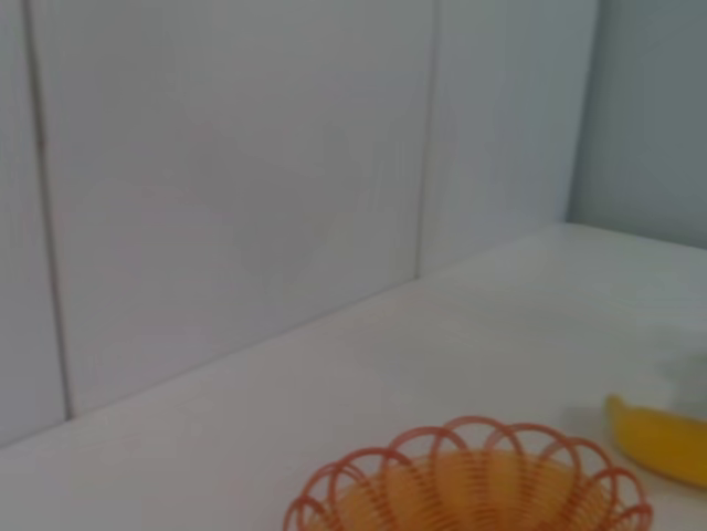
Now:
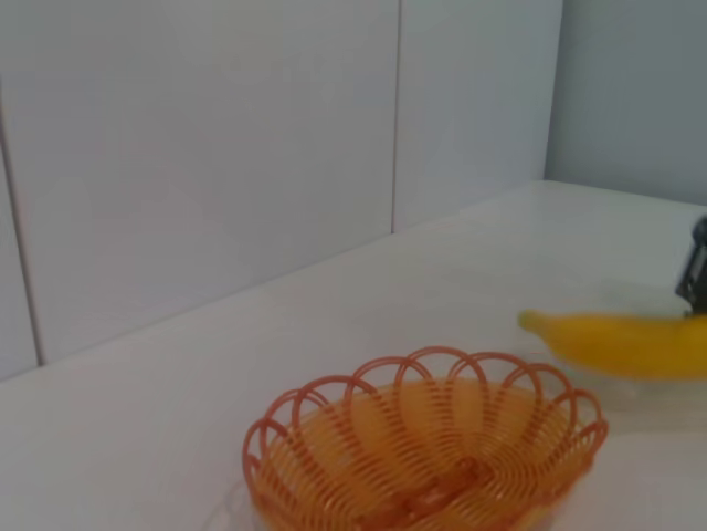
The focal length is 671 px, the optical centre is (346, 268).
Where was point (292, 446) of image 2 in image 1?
[328, 524]
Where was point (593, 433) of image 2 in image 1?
[636, 515]
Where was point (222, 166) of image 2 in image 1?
[252, 218]
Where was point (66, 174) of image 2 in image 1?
[102, 230]
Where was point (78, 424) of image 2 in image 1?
[108, 484]
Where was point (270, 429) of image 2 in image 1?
[307, 507]
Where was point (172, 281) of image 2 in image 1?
[201, 332]
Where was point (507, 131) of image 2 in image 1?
[530, 174]
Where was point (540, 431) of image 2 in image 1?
[580, 510]
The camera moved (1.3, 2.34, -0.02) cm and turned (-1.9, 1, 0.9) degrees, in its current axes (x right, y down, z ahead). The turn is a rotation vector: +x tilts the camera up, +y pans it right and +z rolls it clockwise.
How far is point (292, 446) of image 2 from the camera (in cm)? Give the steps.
In image 1: (328, 524)
Lens distortion: small
Without the rotation = (328, 524) rotated by (1.9, -1, -0.9) degrees = (320, 499)
Disparity in y = 499 - 446 = 53 px
Pixels from centre = 499 - 268 = 231 px
Depth = (focal length * move down - pixels from centre * move ahead) / disparity = (671 * 2.34 - 231 * (-0.02)) / 53 = (1570.14 - (-4.62)) / 53 = 1574.76 / 53 = 29.7 cm
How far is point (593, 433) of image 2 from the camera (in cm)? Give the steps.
In image 1: (636, 515)
Lens distortion: small
Without the rotation = (636, 515) rotated by (1.9, -1, -0.9) degrees = (623, 484)
Disparity in y = 484 - 433 = 51 px
Pixels from centre = 484 - 268 = 216 px
Depth = (focal length * move down - pixels from centre * move ahead) / disparity = (671 * 2.34 - 216 * (-0.02)) / 51 = (1570.14 - (-4.32)) / 51 = 1574.46 / 51 = 30.9 cm
